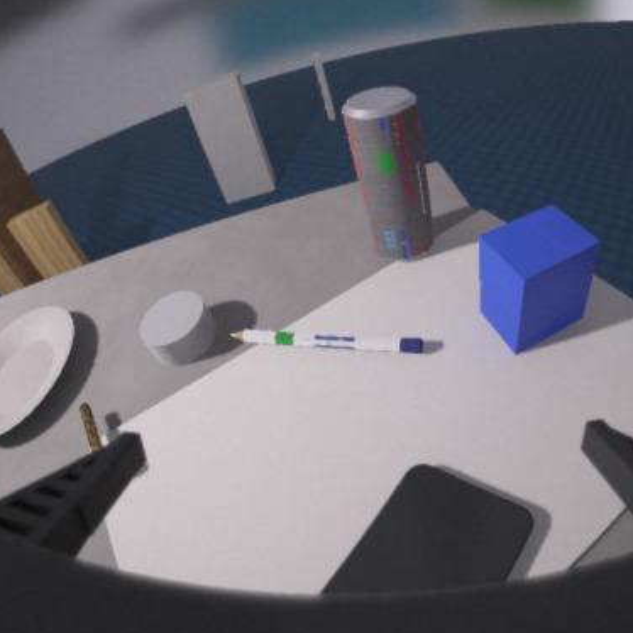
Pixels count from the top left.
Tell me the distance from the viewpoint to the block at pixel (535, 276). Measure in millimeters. 219 millimeters
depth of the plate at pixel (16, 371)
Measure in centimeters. 39.4 centimeters
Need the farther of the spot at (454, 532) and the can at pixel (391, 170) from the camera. the can at pixel (391, 170)
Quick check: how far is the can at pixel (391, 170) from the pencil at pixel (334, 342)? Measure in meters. 0.127 meters
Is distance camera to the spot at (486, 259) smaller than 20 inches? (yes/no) yes
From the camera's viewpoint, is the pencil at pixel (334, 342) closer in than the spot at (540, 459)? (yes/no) no
